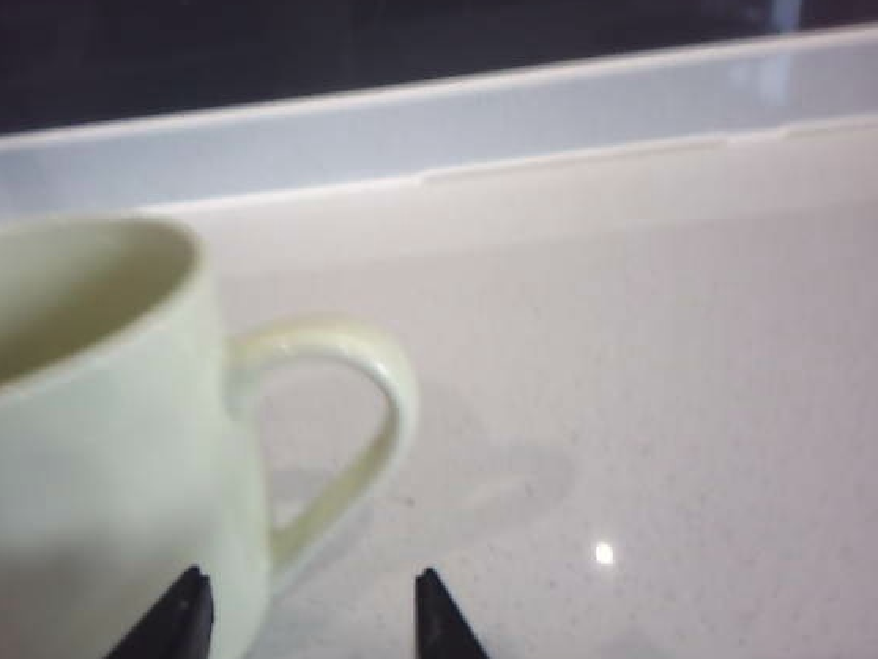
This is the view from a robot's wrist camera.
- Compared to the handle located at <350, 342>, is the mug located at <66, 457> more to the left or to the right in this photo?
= left
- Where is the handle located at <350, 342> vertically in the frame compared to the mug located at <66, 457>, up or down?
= up
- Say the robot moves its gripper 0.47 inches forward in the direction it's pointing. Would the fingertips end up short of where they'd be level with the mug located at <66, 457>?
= Yes
